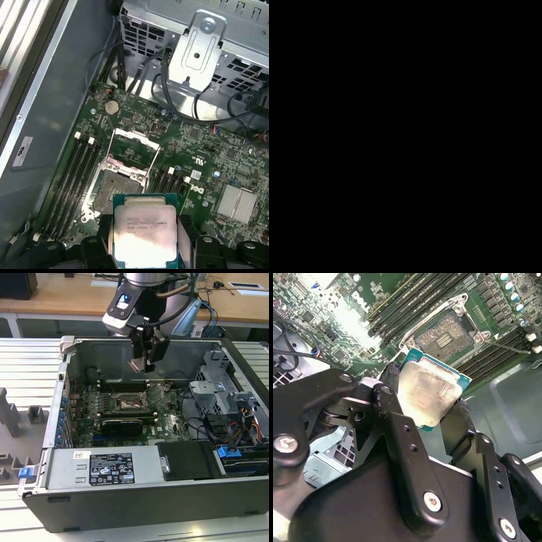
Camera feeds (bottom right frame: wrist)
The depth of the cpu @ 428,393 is 6 inches.
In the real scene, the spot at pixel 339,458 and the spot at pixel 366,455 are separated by 10 inches, point to point.
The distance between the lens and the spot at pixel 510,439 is 9 inches.
